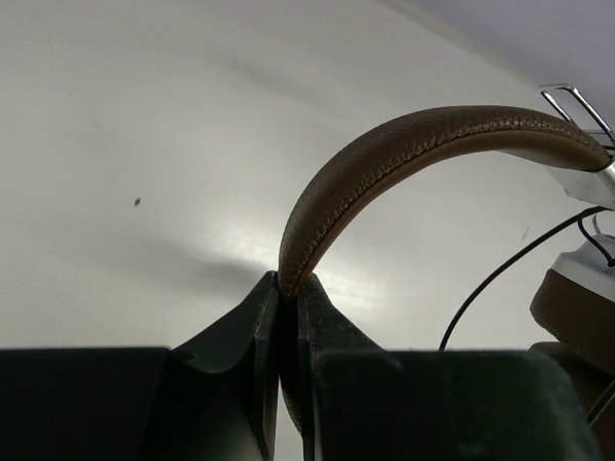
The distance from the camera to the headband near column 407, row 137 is 116 mm.
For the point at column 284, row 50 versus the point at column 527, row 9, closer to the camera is the point at column 284, row 50.
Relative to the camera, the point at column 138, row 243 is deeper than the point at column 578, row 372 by 111 mm.
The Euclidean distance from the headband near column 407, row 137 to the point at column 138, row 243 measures 220 mm.
